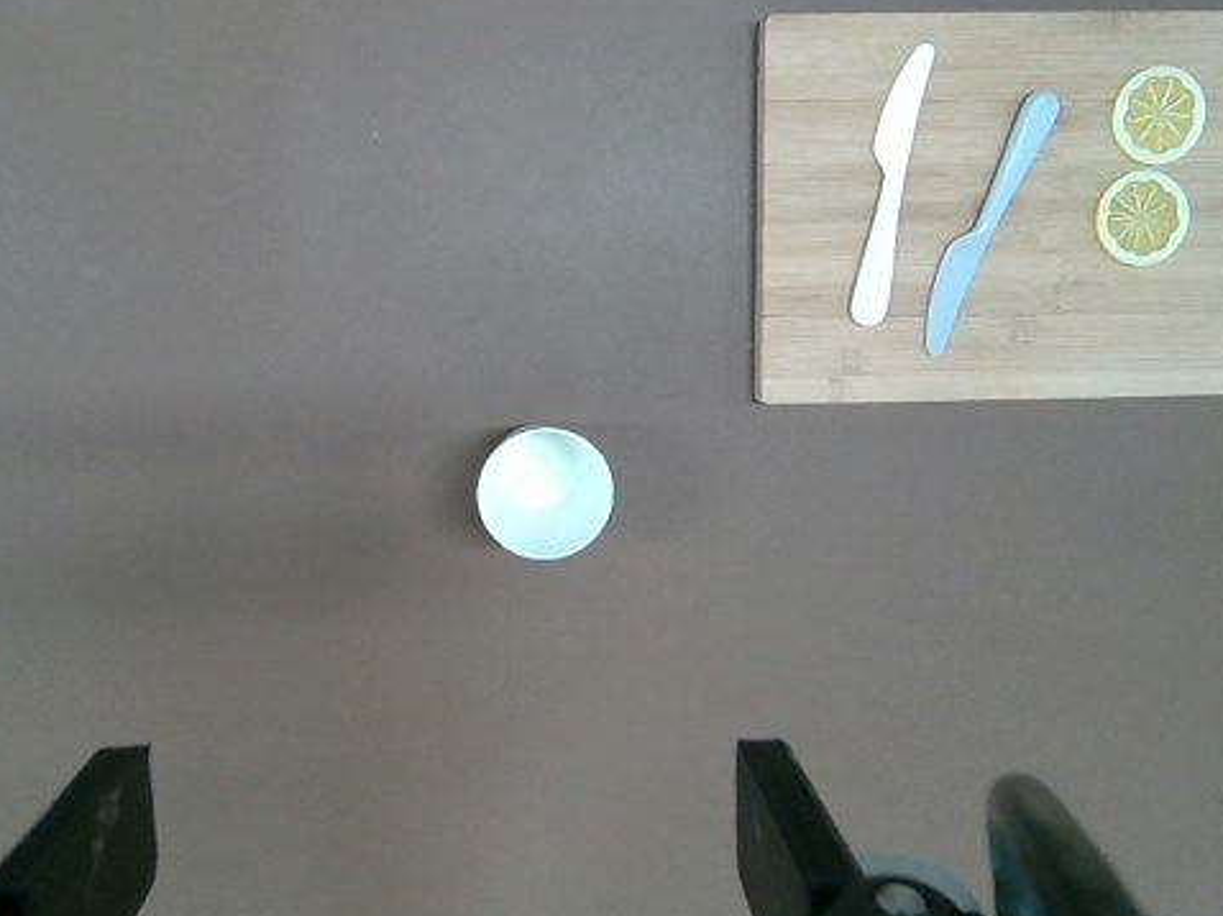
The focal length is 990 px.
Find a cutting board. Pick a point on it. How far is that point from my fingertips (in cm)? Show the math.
Where the fingertips would meet: pixel (444, 758), depth ≈ 16.4 cm
Cutting board: pixel (1057, 323), depth ≈ 63.2 cm
Ahead = object depth − fingertip depth = 63.2 − 16.4 = 46.8 cm
Right of the fingertips ≈ 36.3 cm
Down from the fingertips ≈ -10.8 cm
Total distance = √(ahead² + right² + down²) = √(46.8² + 36.3² + (-10.8)²) = 60.2 cm
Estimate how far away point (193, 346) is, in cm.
62.7
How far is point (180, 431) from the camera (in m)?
0.633
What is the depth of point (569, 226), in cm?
62.7
